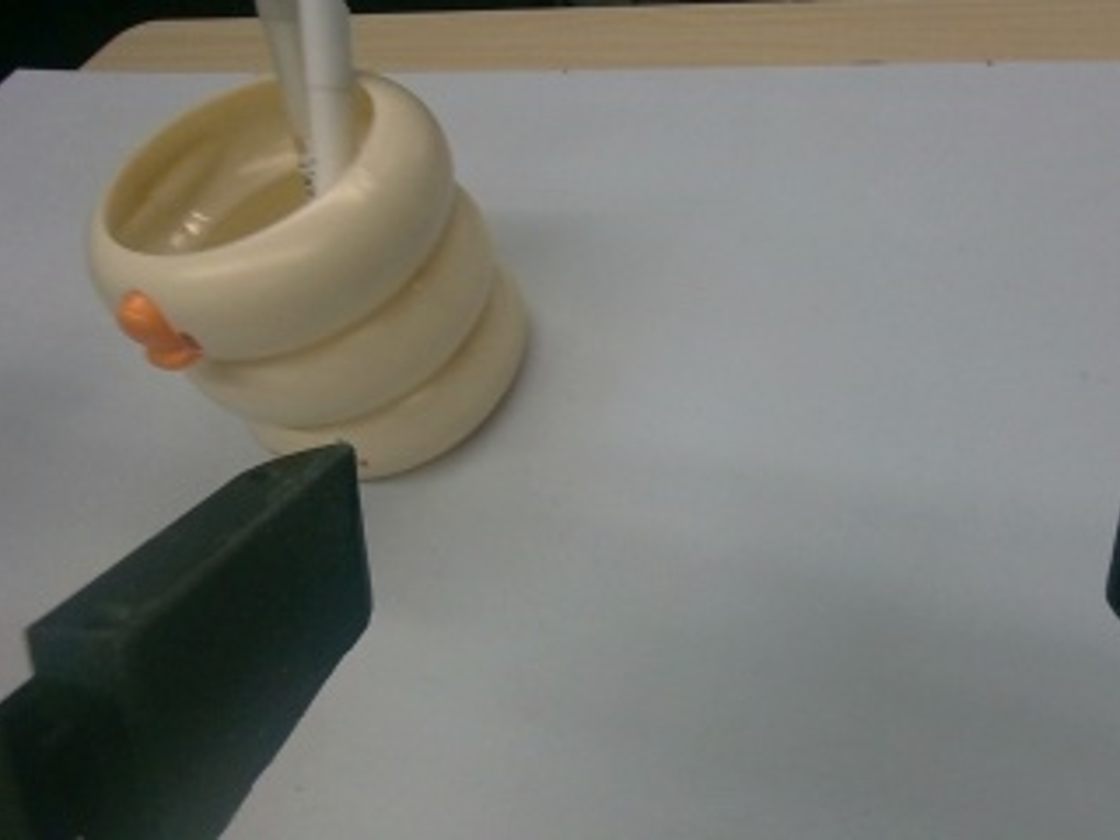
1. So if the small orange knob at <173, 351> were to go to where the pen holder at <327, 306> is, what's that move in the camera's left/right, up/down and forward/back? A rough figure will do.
4 centimetres right, then 1 centimetre up, then 0 centimetres forward
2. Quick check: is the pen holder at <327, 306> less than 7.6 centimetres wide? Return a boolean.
false
